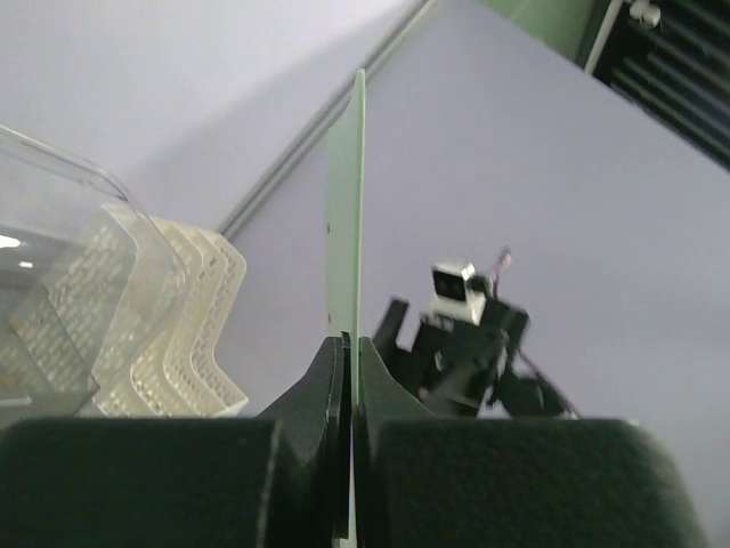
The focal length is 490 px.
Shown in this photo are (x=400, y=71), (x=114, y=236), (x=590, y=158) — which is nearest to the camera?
(x=114, y=236)

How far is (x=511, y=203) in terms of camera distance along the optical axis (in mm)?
911

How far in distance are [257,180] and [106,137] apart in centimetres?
36.5

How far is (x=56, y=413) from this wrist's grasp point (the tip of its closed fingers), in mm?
486

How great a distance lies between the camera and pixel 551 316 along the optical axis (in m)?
0.87

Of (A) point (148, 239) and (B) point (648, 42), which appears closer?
(A) point (148, 239)

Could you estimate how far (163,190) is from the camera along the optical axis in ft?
2.64

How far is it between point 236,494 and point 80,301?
1.762 feet

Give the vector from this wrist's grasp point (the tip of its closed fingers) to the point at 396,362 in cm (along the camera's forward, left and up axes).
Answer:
(38.8, -3.8, -7.6)

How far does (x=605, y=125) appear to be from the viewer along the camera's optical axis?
89.1 cm

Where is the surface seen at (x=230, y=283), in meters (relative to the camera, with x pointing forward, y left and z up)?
(0.918, 0.252, -0.018)

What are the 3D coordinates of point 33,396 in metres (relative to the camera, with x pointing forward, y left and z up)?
(0.447, 0.309, -0.114)

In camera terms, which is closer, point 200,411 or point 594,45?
point 200,411

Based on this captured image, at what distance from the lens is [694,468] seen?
0.79 metres

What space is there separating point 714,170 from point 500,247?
37.9 cm

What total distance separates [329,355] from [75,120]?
63.1 centimetres

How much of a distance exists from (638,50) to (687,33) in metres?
0.35

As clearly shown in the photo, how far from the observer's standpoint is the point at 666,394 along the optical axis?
815mm

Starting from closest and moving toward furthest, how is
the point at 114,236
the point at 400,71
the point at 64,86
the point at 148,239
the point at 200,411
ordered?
the point at 114,236 → the point at 148,239 → the point at 64,86 → the point at 200,411 → the point at 400,71

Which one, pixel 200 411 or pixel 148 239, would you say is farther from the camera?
pixel 200 411

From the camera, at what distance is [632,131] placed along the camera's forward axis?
0.88 metres

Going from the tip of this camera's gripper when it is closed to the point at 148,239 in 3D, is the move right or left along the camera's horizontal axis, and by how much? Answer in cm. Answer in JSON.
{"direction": "left", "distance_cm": 22.4}

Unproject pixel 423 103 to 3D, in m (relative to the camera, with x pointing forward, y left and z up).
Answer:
(0.969, -0.115, 0.336)

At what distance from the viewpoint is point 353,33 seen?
902 millimetres

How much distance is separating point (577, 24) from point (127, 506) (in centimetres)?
361.1

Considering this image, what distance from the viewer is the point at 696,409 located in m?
0.80

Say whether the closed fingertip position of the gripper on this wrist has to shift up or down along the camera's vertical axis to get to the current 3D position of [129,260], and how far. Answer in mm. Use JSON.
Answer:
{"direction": "up", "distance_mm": 33}
